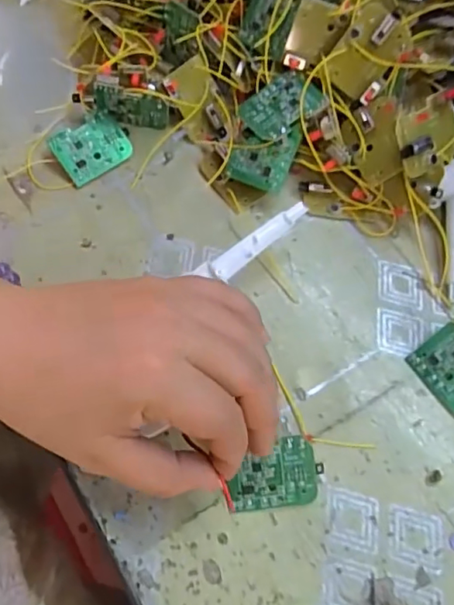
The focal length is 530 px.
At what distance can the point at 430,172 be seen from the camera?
0.294 m

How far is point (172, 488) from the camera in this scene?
0.685 ft

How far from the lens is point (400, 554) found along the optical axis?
0.244m

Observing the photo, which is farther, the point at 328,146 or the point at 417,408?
the point at 328,146

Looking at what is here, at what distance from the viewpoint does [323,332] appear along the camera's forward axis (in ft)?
0.944

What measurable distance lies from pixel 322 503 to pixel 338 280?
4.78 inches

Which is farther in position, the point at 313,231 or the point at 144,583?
the point at 313,231

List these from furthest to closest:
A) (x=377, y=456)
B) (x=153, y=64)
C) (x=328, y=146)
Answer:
(x=153, y=64) → (x=328, y=146) → (x=377, y=456)

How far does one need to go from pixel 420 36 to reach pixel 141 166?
173 millimetres

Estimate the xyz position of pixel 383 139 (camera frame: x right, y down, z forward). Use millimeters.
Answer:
(88, -91, 305)

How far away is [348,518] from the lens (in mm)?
250

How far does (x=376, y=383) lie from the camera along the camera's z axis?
27.6 centimetres

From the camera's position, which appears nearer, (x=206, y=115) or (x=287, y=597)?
(x=287, y=597)

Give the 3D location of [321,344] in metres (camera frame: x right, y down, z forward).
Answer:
(0.050, 0.023, 0.284)

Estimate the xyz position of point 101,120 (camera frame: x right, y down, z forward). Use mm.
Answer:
(-77, -111, 325)

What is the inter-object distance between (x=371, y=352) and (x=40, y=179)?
217 mm

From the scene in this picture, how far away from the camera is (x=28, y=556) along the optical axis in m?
0.317

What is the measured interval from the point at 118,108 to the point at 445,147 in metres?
0.187

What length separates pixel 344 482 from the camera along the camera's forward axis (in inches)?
10.08

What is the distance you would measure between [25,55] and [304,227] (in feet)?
0.642

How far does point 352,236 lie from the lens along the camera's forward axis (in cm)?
31.2

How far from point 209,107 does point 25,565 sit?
11.84 inches

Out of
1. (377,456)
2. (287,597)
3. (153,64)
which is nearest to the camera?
(287,597)
